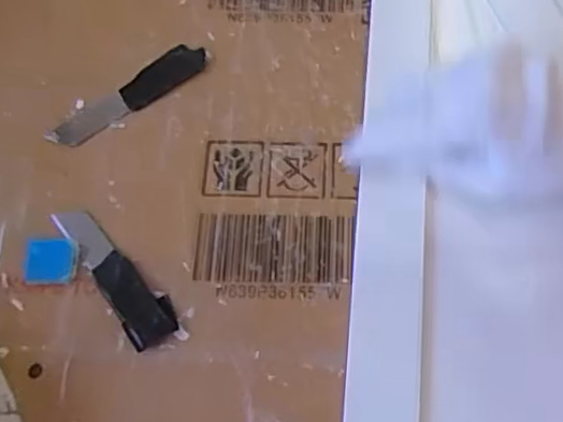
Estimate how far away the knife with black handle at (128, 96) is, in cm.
42.9
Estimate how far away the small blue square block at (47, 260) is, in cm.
38.2
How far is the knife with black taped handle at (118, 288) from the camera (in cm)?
38.2
